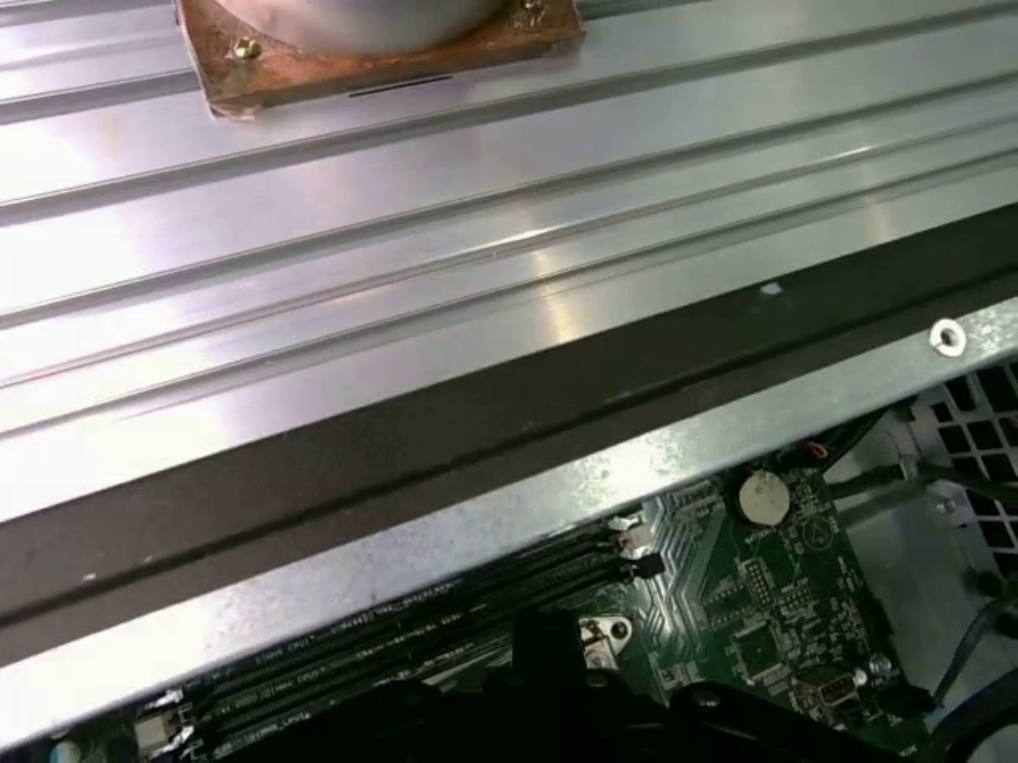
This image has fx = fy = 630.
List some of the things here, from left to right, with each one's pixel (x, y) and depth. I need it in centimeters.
- wooden block: [242, 70]; 24.1 cm
- green circuit board: [735, 603]; 22.3 cm
- black cable: [839, 442]; 25.2 cm
- black cable: [885, 476]; 26.1 cm
- silver metal nut: [947, 337]; 7.9 cm
- black cable: [1004, 493]; 23.7 cm

